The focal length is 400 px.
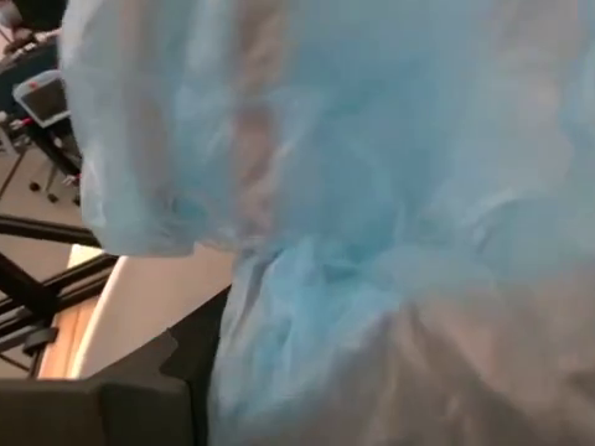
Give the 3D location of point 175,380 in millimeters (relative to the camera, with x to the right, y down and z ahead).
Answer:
(-17, 23, 56)

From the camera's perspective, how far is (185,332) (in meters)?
0.07

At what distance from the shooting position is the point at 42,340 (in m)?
0.60

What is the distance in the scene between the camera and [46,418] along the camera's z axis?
35 millimetres

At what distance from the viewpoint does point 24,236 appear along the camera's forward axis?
1.742ft

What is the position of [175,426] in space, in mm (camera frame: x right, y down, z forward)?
(-16, 27, 53)

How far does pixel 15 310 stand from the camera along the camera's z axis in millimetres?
668

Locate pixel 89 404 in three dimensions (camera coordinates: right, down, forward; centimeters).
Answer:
(-1.8, 1.6, 3.4)

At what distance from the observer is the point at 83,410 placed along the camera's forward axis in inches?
1.36

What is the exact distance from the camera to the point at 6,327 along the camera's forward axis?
637mm

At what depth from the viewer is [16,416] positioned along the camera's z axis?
0.04m

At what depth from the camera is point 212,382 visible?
65mm
